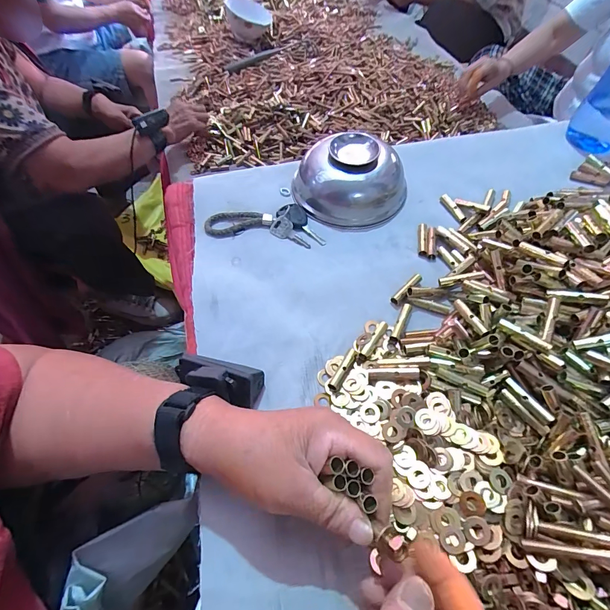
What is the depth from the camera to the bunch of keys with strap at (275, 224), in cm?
41.9
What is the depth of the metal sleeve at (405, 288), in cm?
36.4
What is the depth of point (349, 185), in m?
0.402
